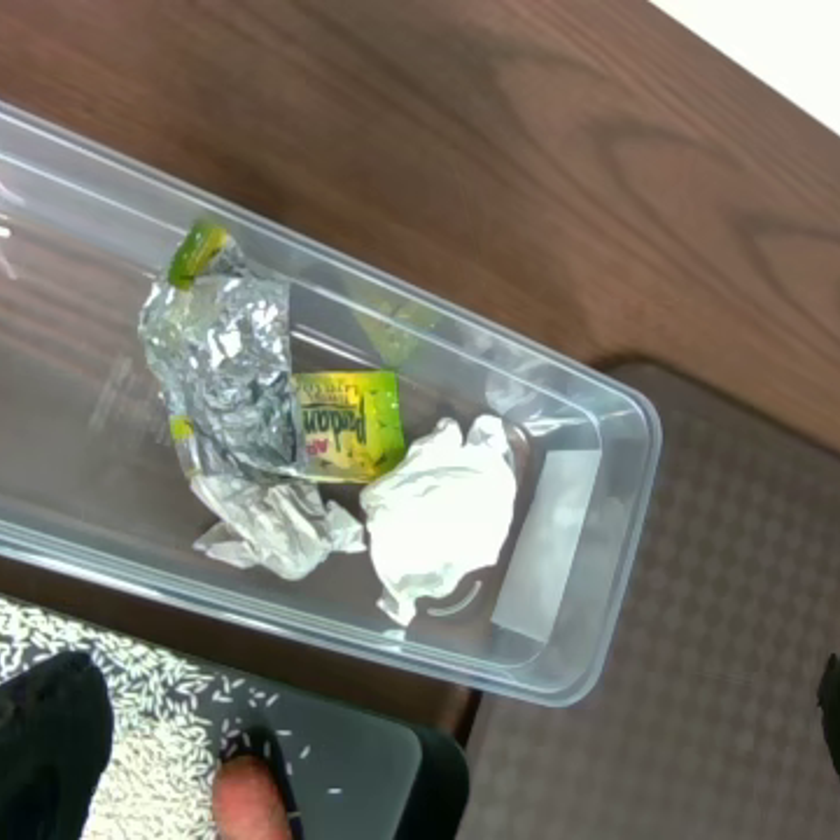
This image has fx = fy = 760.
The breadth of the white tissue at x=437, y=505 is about 6.3 centimetres.
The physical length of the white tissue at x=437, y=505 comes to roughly 8.9 centimetres.
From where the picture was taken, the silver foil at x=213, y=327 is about 27.4 centimetres away.
